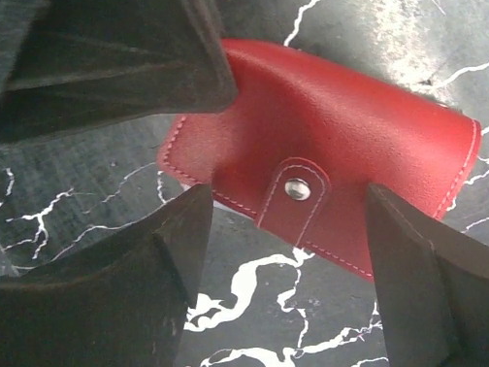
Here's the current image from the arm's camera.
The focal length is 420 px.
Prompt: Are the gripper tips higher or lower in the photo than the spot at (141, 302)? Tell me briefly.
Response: The gripper tips are higher in the photo.

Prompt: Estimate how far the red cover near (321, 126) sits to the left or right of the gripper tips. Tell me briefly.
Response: 0.012 m to the right or so.

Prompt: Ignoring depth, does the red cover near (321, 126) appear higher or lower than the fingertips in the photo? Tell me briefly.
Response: The red cover near (321, 126) is higher in the photo.

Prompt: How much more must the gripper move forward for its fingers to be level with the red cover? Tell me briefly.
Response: Roughly 0.016 m.

